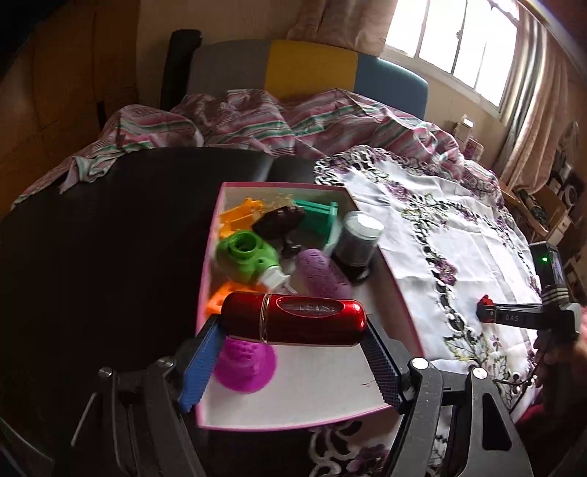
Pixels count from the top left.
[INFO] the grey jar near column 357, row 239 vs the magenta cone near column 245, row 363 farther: grey jar
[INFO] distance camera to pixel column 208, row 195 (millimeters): 337
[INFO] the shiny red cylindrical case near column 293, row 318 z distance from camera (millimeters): 100
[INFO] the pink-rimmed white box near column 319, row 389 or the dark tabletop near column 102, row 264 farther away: dark tabletop
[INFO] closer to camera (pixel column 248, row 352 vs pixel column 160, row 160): pixel column 248, row 352
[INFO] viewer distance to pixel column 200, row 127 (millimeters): 603
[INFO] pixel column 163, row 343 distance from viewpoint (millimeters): 178
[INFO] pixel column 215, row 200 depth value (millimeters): 329
